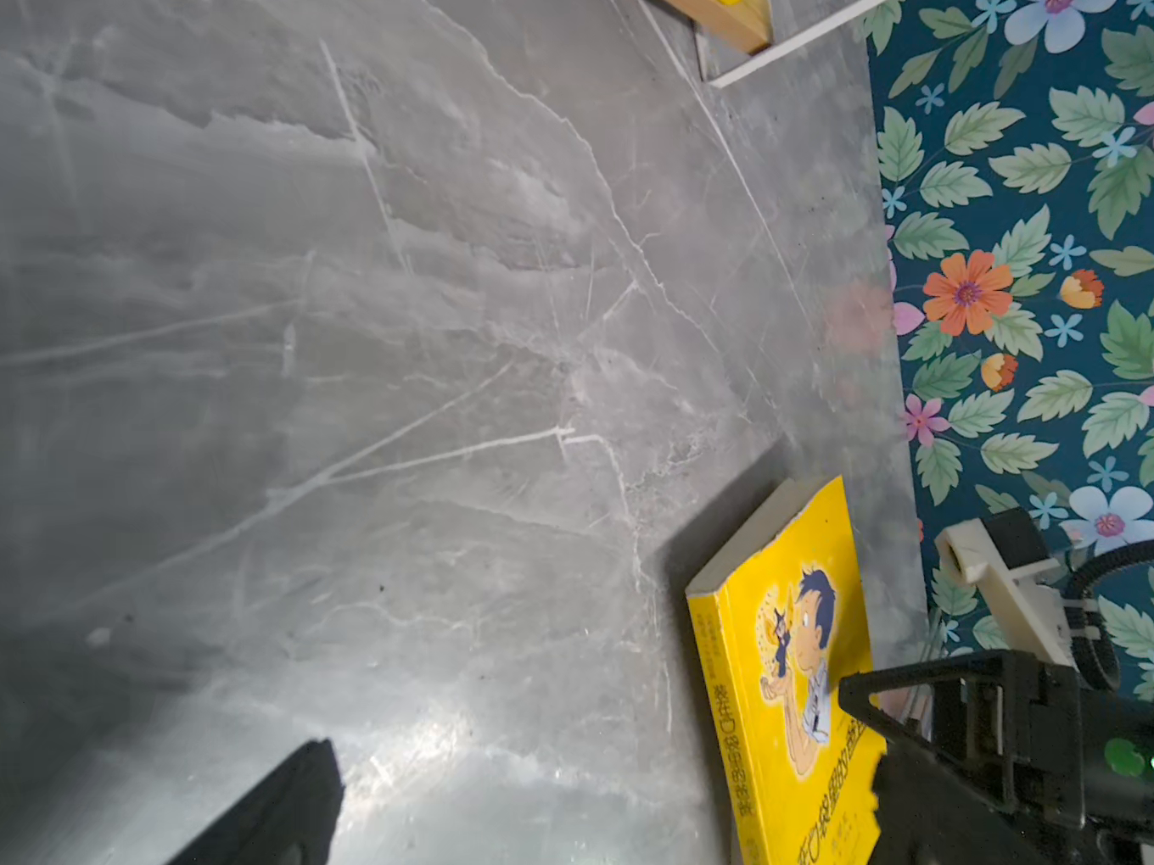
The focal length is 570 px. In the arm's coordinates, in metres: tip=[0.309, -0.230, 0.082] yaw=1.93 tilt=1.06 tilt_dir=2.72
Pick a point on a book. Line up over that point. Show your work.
Book: pixel (778, 605)
Spot straight below the gripper: (378, 719)
Offset right in the image ≈ 0.186 m
Offset up in the image ≈ 0.019 m
Image right, in the arm's axes = (cos(yaw), sin(yaw)) = (cos(1.93), sin(1.93)) = (-0.352, 0.936)
Image up, in the arm's axes = (-sin(yaw), cos(yaw)) = (-0.936, -0.352)
Move = offset right * image right + offset up * image up = 0.186 * (-0.352, 0.936) + 0.019 * (-0.936, -0.352) = (-0.083, 0.167) m
Target = tip + move = (0.309, -0.230) + (-0.083, 0.167) = (0.226, -0.063) m
Distance to move = sqrt((-0.083)^2 + 0.167^2) = 0.186 m
Lined up before moving (within 0.02 m)? 0.186 >= 0.02, so no
